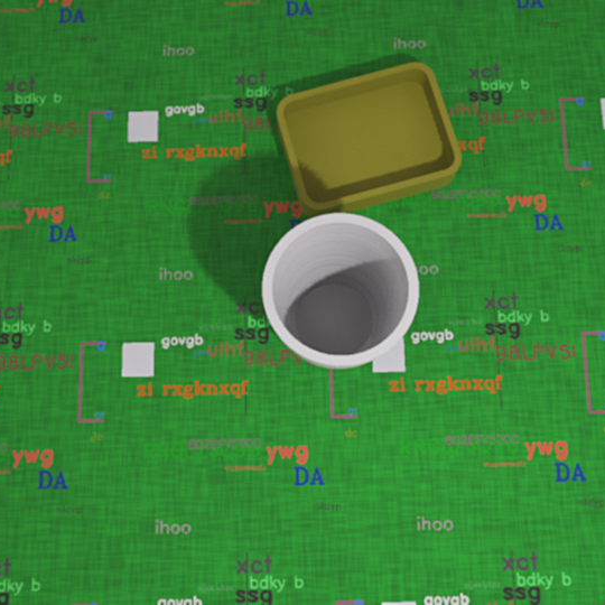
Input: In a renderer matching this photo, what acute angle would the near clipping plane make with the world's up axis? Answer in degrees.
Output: 78
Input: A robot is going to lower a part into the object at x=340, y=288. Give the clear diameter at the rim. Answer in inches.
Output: 3
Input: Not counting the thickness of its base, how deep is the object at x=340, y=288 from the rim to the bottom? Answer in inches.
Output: 4
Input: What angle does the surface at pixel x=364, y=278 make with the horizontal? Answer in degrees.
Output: 82
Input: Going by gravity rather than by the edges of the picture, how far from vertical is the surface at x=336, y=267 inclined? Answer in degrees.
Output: 8
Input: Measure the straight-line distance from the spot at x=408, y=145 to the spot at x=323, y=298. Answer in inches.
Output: 5
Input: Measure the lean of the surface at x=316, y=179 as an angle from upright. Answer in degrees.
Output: 90
